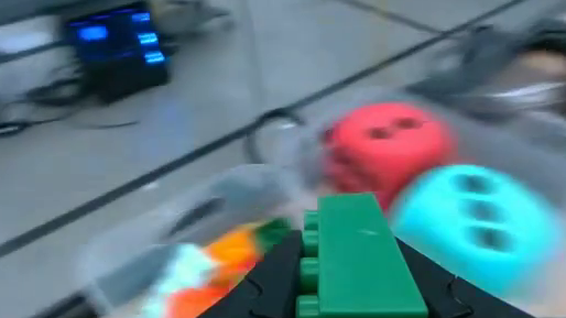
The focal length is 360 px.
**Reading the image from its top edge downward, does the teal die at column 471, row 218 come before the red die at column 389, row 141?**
No

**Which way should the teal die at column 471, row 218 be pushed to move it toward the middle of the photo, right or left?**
Left

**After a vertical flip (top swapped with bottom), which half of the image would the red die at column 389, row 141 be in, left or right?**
Right

